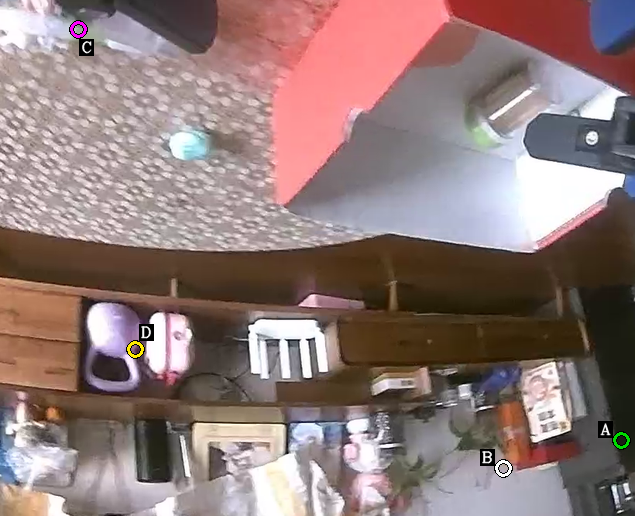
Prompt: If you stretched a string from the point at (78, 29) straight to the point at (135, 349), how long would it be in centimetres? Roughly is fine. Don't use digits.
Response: One hundred forty-seven centimetres

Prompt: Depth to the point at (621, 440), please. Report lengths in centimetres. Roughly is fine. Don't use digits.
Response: Two hundred fourteen centimetres

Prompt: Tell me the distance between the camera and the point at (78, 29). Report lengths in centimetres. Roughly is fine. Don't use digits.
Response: Thirty-five centimetres

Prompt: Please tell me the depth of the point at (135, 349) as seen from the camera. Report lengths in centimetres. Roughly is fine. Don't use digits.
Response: One hundred seventy centimetres

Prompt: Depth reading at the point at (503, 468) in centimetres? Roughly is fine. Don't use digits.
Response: Two hundred thirty-one centimetres

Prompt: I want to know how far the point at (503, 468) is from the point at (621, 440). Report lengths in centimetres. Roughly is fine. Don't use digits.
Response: Fifty-two centimetres

